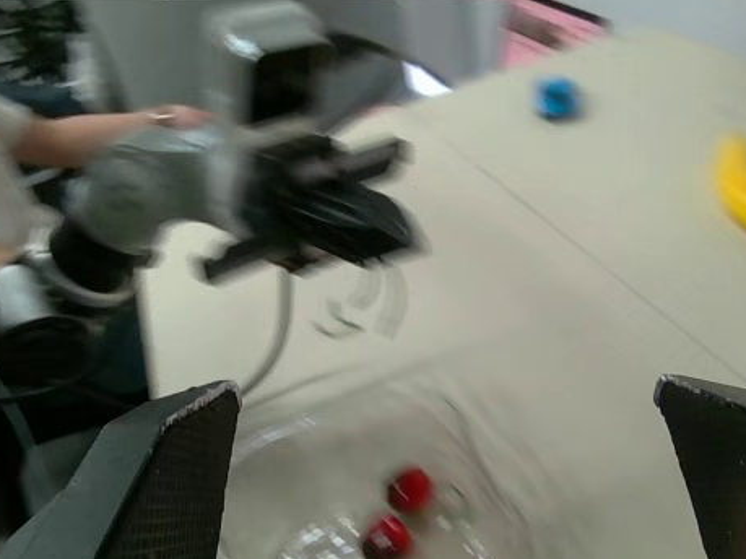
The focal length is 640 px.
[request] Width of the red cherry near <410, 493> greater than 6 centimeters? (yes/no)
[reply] No.
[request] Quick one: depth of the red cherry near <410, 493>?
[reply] 38.5 centimeters.
